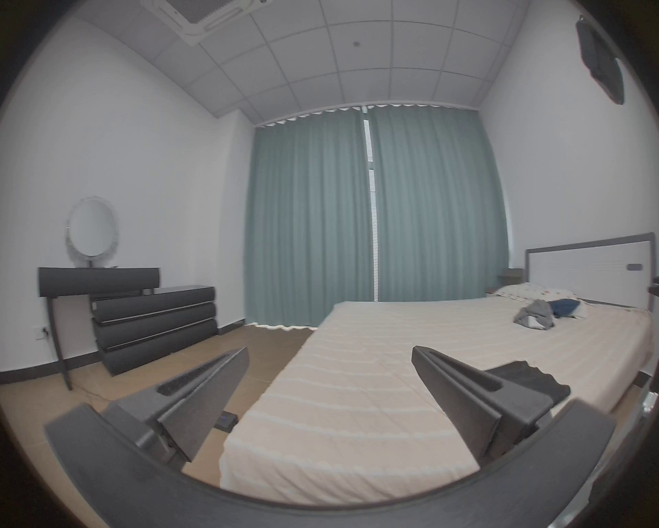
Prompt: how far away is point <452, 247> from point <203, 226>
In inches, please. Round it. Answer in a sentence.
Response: The distance from point <203, 226> to point <452, 247> is 112 inches.

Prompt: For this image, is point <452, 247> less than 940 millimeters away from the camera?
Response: no

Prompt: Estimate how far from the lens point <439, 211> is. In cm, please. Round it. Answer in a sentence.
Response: From the viewpoint of this photo, point <439, 211> is 173 centimeters away.

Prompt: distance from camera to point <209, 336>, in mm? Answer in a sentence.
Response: Point <209, 336> sits 1638 millimeters from the camera.

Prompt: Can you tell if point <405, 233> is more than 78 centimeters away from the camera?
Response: yes

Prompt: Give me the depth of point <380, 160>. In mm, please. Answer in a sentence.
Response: The range from the camera to point <380, 160> is 1862 millimeters.

